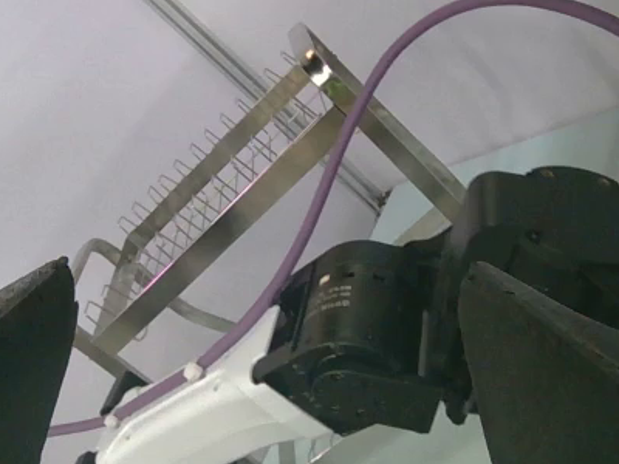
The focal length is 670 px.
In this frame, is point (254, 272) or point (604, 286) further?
point (254, 272)

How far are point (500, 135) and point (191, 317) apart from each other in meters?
0.558

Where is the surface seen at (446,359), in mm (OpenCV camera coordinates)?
(57, 54, 289)

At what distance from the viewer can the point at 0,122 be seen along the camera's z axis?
93.7cm

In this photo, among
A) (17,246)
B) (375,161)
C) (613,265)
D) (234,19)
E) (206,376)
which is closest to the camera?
(613,265)

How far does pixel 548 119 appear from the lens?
1.006m

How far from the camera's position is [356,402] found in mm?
303

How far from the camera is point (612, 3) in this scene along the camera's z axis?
2.683ft

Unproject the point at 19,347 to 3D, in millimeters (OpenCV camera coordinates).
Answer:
(-50, 20, 113)

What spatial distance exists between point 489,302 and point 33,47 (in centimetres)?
101.3

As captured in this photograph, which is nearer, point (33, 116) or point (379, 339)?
point (379, 339)

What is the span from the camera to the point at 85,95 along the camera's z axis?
1.023 metres

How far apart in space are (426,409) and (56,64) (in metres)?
0.899

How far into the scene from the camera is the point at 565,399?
3.91 inches

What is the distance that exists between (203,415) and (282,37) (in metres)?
0.856

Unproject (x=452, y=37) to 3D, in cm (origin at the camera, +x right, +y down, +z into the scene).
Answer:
(20.4, -28.0, 95.9)

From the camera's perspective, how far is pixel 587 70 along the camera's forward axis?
35.79 inches

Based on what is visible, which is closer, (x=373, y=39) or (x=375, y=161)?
(x=373, y=39)

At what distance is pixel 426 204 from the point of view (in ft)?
3.766

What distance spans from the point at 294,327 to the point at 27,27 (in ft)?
2.814

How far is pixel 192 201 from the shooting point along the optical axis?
97.1cm

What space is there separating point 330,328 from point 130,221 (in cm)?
79.2

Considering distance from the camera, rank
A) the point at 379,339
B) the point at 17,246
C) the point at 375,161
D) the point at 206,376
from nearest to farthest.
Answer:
the point at 379,339, the point at 206,376, the point at 17,246, the point at 375,161
